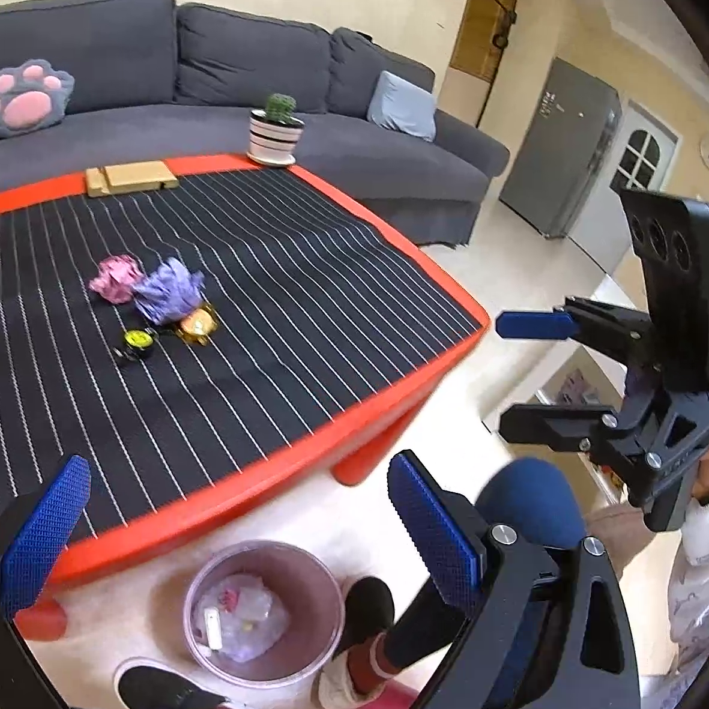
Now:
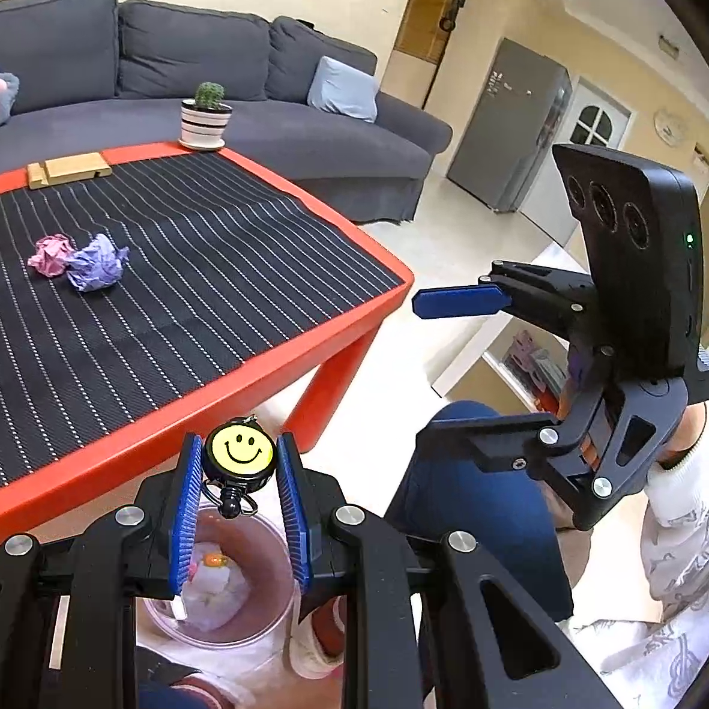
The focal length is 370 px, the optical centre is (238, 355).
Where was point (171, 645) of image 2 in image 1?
[200, 673]
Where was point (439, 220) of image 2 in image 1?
[490, 243]
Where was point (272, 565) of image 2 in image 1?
[313, 600]
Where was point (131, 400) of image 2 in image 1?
[211, 458]
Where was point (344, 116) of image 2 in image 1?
[404, 134]
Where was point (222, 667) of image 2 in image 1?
[251, 697]
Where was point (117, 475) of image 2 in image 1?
[184, 538]
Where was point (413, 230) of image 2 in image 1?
[466, 253]
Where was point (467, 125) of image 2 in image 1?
[521, 147]
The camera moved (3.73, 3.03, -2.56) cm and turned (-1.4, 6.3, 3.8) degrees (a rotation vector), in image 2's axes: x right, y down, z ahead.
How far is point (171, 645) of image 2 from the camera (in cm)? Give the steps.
Same point in image 1: (200, 673)
Lens distortion: too large to triangulate
Depth by eye ≈ 48.4 cm
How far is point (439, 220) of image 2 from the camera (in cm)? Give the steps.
Same point in image 1: (490, 243)
Lens distortion: too large to triangulate
Depth by eye ≈ 194.9 cm
